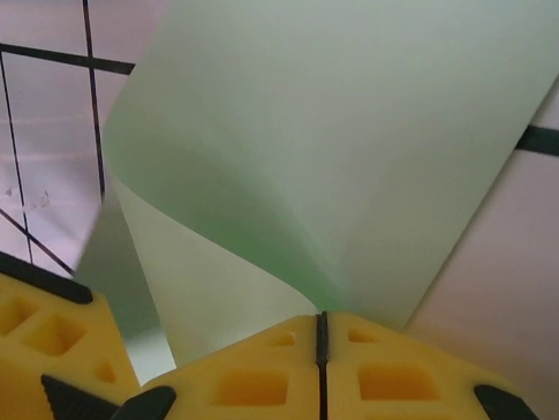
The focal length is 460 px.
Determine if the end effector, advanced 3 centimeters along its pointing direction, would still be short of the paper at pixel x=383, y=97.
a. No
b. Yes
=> a
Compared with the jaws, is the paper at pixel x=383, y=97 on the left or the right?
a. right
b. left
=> a
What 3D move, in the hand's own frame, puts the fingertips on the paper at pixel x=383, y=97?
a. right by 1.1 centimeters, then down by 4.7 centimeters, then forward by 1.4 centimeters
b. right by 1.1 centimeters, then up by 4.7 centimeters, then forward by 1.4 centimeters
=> b
